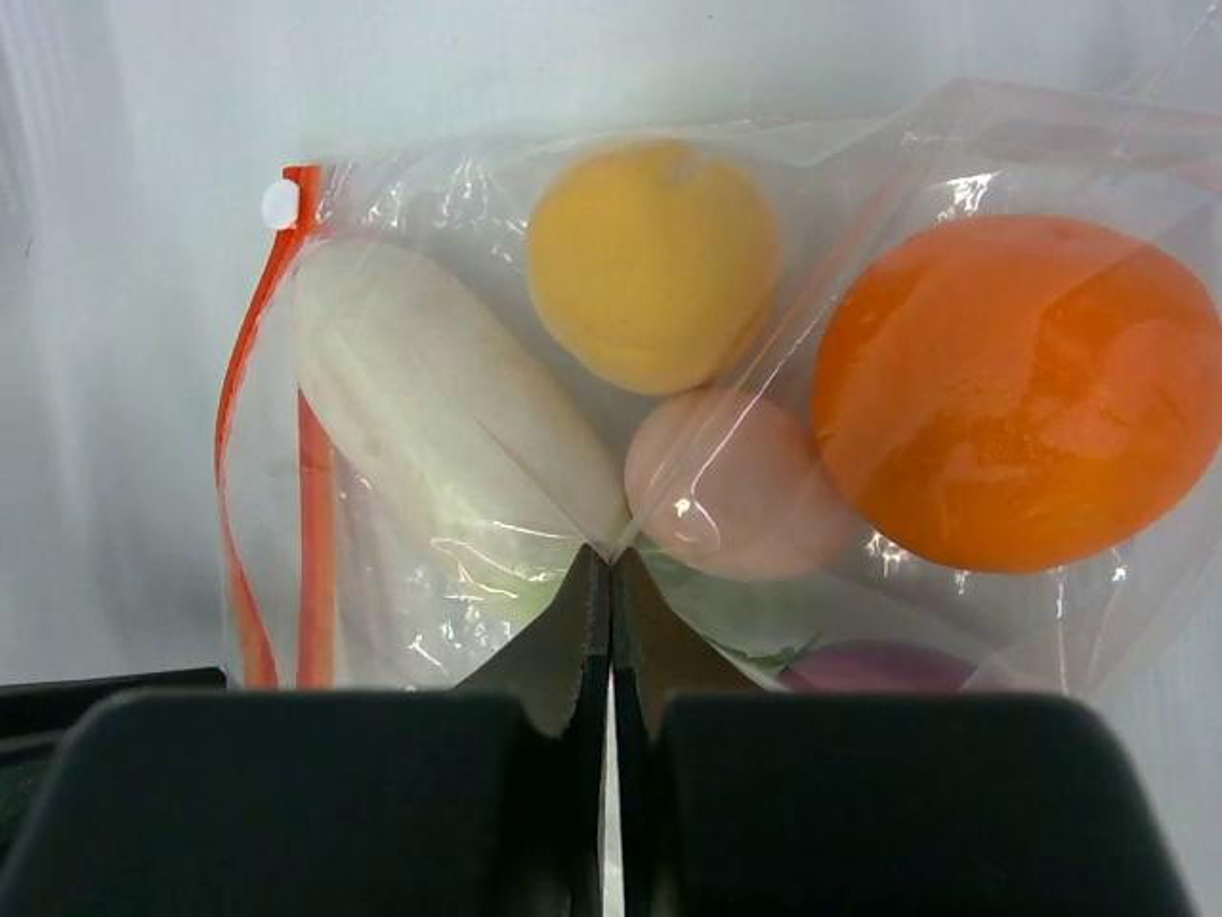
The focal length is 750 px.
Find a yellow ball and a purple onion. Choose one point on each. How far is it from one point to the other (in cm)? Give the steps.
Yellow ball: pixel (653, 258), depth ≈ 16.3 cm
Purple onion: pixel (881, 669), depth ≈ 17.1 cm
Gap across the image ≈ 10.6 cm
Depth gap = 17.1 − 16.3 = 0.8 cm
Distance = √(gap across the image² + depth gap²) = √(10.6² + 0.8²) = 10.6 cm
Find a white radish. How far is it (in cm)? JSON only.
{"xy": [440, 421], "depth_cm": 18.1}
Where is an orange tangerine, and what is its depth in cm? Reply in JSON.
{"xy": [1012, 392], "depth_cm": 13.5}
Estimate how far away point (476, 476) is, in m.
0.179
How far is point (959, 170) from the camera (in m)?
0.190
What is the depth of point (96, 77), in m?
0.259
